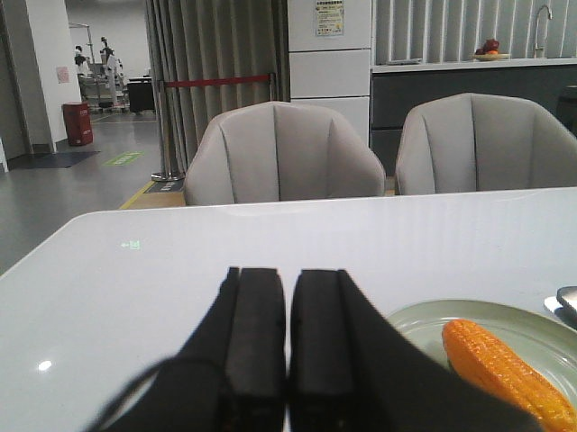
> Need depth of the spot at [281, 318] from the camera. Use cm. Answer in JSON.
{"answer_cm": 9.4}
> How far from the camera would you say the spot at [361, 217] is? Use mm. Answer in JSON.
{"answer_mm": 788}
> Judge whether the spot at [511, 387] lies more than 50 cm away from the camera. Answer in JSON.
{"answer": false}
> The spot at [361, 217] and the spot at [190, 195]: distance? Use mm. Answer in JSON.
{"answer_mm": 432}
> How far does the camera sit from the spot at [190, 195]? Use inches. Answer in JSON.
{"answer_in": 40.4}
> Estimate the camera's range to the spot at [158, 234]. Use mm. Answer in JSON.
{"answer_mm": 733}
